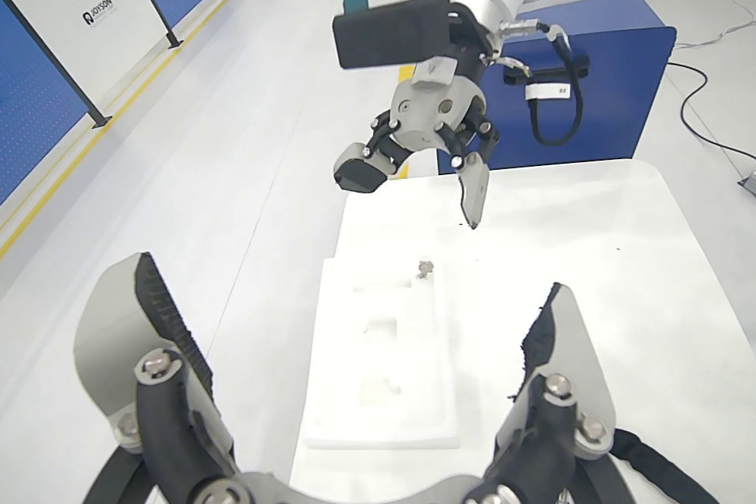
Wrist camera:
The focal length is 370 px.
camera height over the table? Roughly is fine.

roughly 20 in

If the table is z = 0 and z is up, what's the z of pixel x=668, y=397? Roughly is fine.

roughly 0 in

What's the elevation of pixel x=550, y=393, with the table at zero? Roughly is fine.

roughly 17 in

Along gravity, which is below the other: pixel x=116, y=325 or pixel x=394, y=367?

pixel x=394, y=367

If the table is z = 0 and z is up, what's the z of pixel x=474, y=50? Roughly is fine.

roughly 15 in

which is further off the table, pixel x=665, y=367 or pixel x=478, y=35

pixel x=478, y=35

